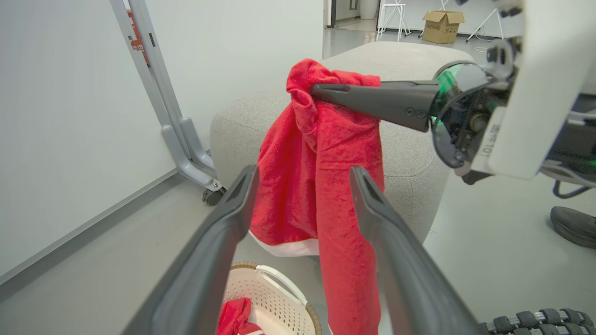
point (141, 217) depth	0.721 m
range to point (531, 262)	0.558 m
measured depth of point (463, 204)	0.725 m
